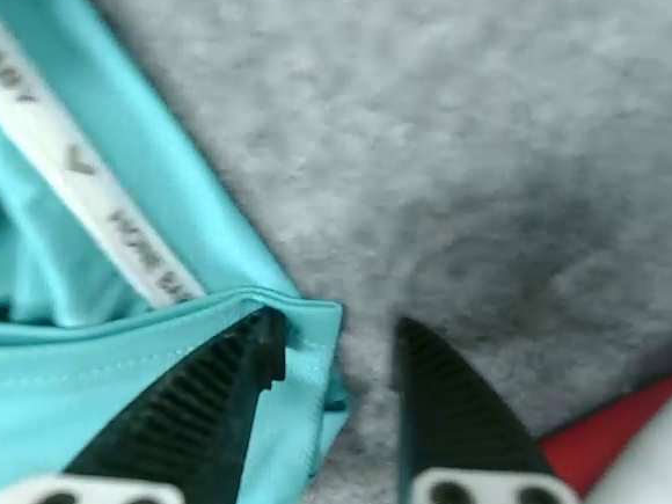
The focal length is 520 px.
Along the camera's viewing axis, the surface at (43, 348) is 4.7 inches out.
How much farther the surface at (252, 347) is than the surface at (204, 431) from the camera: 0.8 inches.
From where the picture was taken, the surface at (232, 278) is about 4.8 inches away.
The depth of the surface at (131, 492) is 2.9 inches.
